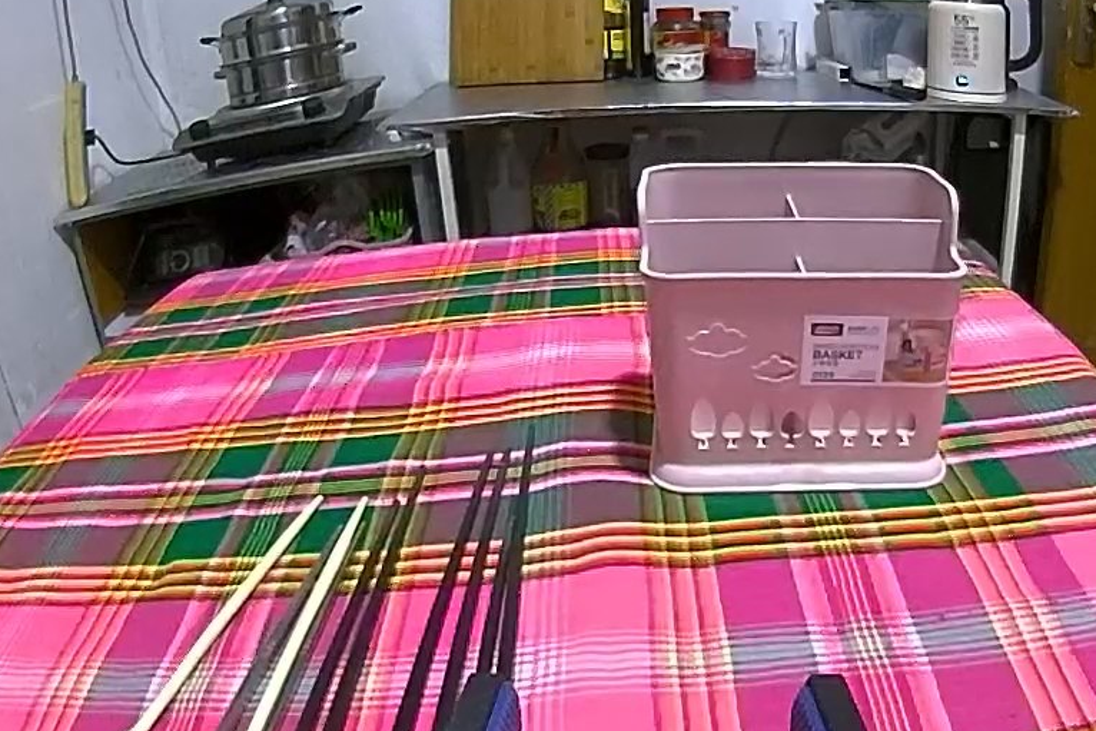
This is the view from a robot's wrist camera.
Sliding the pink divided utensil basket @ x=800, y=286 over to the kettle would move it in the image in this vertical direction: up.
The kettle sits, compared with the pink divided utensil basket @ x=800, y=286, to the right in the photo.
Distance to the camera of the kettle, compared with the pink divided utensil basket @ x=800, y=286: farther.
